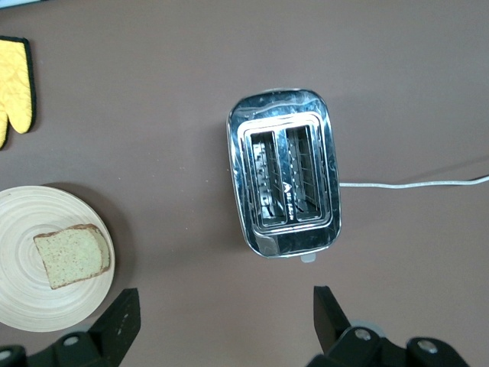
remaining end effector advance to the chrome toaster at (283,157)? Use meters. Tell me briefly.
0.280m from the fingertips.
Is the chrome toaster at (283,157) to the gripper's left or to its right? Tell me briefly.
Confirmed: right.
image from the wrist: is it up or down to get on the chrome toaster at (283,157)
Tell me briefly.
Up, toward the chrome toaster at (283,157).
